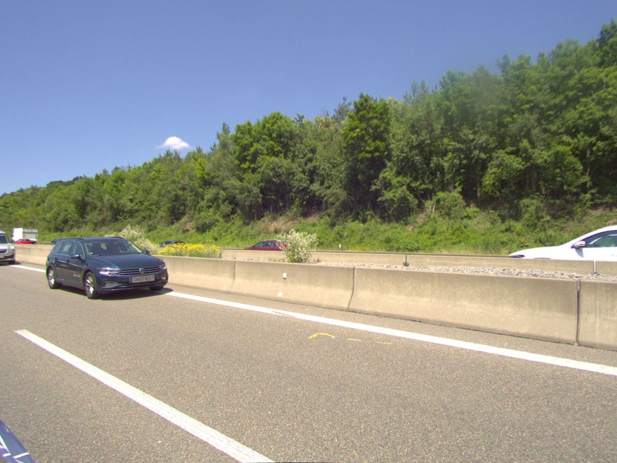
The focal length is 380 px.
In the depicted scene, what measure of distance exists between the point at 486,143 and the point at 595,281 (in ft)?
104

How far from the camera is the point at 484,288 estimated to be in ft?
19.4

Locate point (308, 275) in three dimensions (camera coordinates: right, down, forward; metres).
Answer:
(-0.01, 0.90, 8.11)

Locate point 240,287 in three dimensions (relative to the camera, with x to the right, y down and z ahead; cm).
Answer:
(-164, 131, 926)

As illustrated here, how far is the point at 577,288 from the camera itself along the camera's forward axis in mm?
5188

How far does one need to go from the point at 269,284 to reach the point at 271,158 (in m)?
45.1

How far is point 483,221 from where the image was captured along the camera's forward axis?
33852 millimetres

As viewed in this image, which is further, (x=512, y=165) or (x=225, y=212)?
(x=225, y=212)

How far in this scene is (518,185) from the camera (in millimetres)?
36694

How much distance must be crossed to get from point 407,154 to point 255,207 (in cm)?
2295

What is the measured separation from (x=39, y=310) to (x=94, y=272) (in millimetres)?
1662

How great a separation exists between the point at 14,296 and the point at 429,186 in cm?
3487

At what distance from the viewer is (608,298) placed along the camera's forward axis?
196 inches

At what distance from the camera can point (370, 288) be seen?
23.3ft

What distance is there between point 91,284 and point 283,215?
42131 millimetres

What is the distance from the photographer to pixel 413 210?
3824 centimetres

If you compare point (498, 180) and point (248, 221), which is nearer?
point (498, 180)

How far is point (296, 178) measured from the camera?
4665cm

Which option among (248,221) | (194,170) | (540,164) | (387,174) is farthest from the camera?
(194,170)

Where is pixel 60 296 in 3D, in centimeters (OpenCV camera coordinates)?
(-615, 157, 933)

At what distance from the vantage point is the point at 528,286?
5574mm

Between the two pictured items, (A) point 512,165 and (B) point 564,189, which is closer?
(A) point 512,165

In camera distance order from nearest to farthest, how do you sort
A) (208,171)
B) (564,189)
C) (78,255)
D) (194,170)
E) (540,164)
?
1. (78,255)
2. (540,164)
3. (564,189)
4. (208,171)
5. (194,170)
